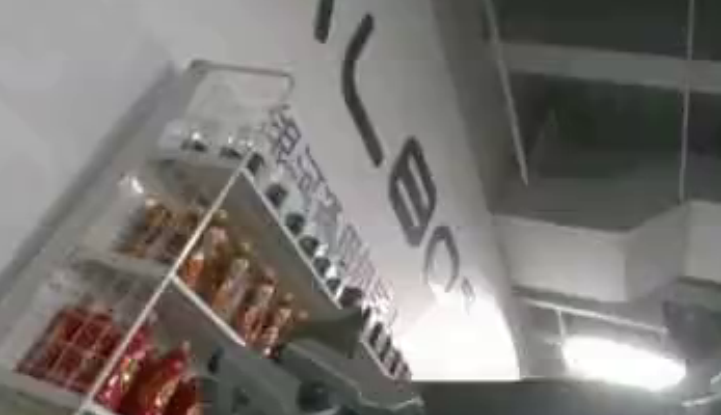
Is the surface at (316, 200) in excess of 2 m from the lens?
yes
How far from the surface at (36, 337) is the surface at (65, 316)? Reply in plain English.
approx 0.07 m
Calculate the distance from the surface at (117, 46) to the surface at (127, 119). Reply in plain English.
About 0.20 m, straight-line.
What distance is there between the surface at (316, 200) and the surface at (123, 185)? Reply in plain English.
About 1.10 m.
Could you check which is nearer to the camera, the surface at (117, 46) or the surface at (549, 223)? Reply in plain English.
It looks like the surface at (117, 46) is nearer.
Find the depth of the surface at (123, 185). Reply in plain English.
The depth is 1.91 m.
